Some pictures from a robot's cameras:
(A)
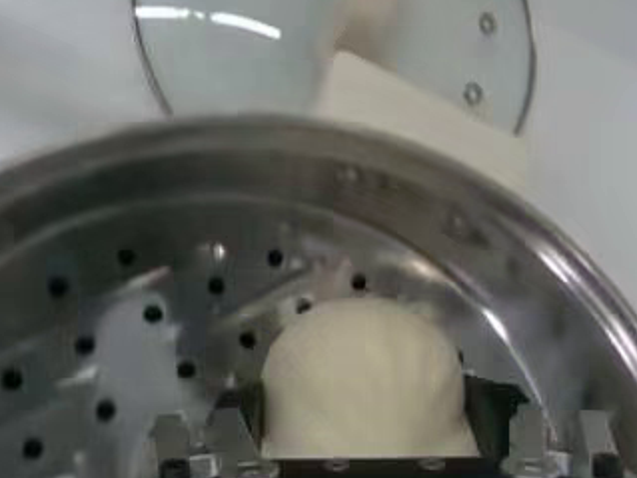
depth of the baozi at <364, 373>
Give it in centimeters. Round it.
23 cm.

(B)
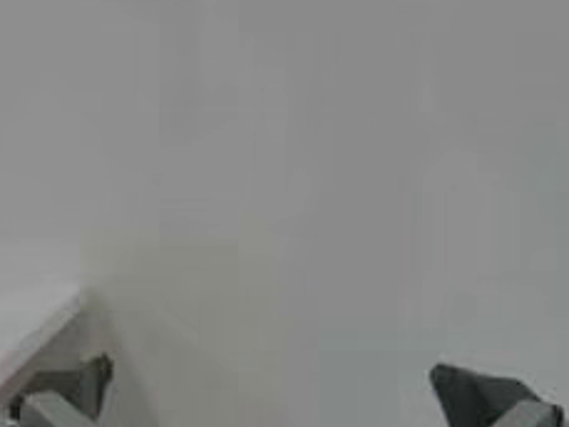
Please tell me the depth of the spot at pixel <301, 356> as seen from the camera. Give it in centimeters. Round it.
75 cm.

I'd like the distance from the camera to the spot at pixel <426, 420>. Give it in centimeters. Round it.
74 cm.

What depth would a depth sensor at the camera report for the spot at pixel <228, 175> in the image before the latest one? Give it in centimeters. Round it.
22 cm.

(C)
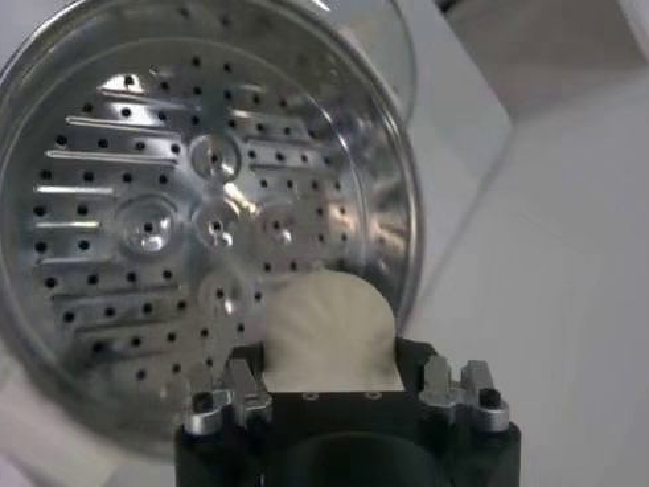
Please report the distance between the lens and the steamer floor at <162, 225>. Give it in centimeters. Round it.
31 cm.

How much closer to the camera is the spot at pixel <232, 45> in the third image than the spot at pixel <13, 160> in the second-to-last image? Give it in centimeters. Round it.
43 cm.

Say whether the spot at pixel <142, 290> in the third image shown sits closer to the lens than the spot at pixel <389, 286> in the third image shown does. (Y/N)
Y.

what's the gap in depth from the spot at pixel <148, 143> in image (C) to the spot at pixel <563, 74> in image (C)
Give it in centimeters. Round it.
50 cm.

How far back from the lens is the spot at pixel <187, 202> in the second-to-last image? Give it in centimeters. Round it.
74 cm.

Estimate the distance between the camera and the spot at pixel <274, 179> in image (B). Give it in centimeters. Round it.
72 cm.

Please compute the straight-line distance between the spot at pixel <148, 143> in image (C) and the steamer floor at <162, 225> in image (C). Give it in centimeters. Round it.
6 cm.

